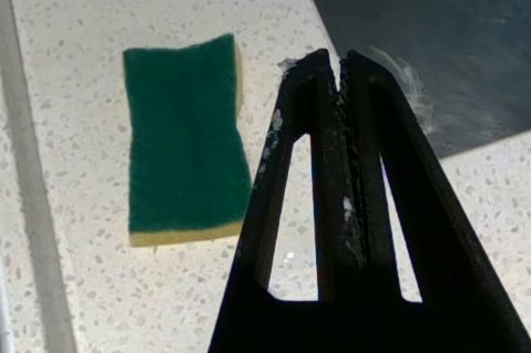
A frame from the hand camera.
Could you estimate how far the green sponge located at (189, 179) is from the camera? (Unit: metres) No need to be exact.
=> approx. 0.33 metres
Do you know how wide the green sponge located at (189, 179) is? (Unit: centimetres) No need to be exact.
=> approx. 5 centimetres
